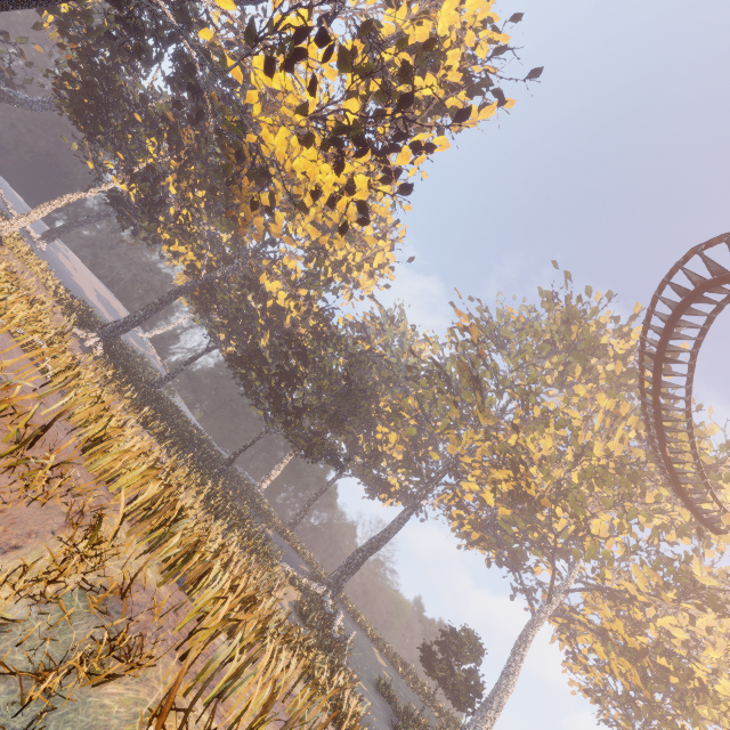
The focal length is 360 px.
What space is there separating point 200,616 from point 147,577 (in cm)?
184

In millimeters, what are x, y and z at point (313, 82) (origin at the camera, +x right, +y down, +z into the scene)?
(-1843, -10024, 12961)

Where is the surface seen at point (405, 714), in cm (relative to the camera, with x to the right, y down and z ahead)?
(236, 2040, 2130)

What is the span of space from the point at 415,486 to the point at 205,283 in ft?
108

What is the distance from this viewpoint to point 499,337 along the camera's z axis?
39844mm

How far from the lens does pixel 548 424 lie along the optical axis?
29188mm

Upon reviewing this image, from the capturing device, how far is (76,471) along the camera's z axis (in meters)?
7.17

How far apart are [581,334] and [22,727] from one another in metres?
45.5

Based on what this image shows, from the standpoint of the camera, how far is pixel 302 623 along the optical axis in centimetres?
2141

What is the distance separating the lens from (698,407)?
2862 centimetres

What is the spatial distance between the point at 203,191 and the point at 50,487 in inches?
1434

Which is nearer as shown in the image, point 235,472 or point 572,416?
point 572,416

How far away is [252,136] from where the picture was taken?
17594 millimetres

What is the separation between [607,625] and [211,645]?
2993cm

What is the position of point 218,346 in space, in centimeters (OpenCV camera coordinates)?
(-1743, -224, 4341)

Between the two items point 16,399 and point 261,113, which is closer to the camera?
point 16,399

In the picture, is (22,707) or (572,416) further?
(572,416)

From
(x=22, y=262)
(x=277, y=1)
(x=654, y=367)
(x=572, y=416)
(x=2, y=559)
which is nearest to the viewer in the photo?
(x=2, y=559)

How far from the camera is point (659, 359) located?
17453mm

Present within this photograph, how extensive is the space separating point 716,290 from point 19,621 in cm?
2037

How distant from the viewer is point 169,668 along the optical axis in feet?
17.4

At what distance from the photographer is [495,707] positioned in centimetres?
2383

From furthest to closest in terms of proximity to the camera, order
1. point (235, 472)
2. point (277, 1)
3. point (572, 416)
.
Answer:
point (235, 472) > point (572, 416) > point (277, 1)
